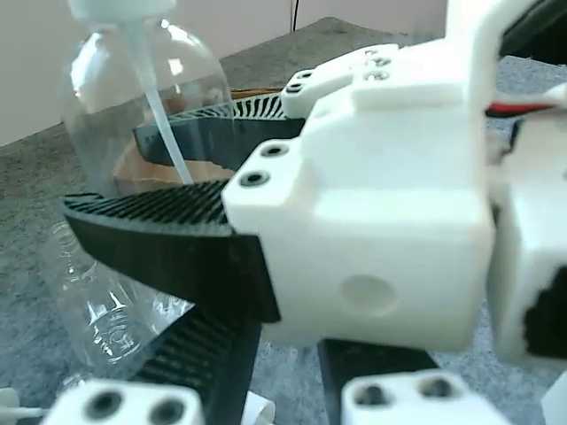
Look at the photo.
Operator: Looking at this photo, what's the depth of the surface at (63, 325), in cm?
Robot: The surface at (63, 325) sits about 25.0 centimetres away.
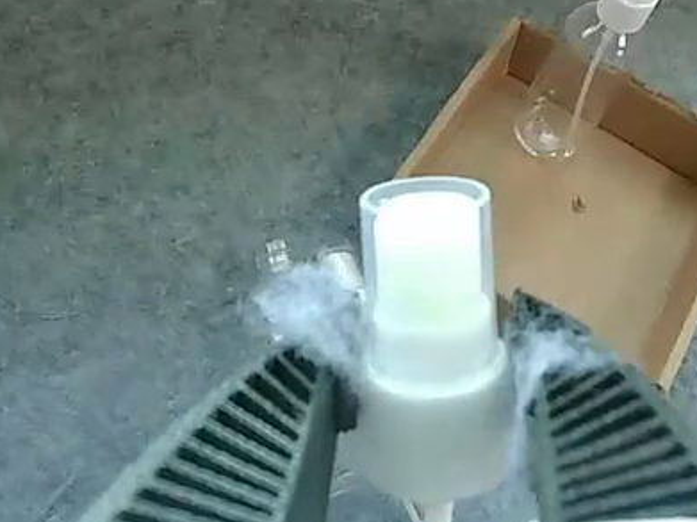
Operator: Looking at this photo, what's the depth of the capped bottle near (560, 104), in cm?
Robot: The capped bottle near (560, 104) sits about 40.6 centimetres away.
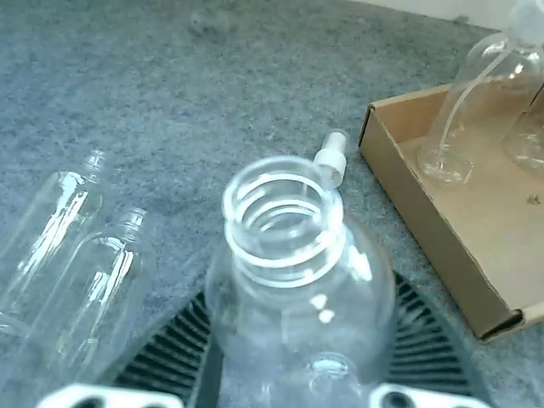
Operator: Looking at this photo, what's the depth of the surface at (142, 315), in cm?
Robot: The surface at (142, 315) sits about 20.9 centimetres away.
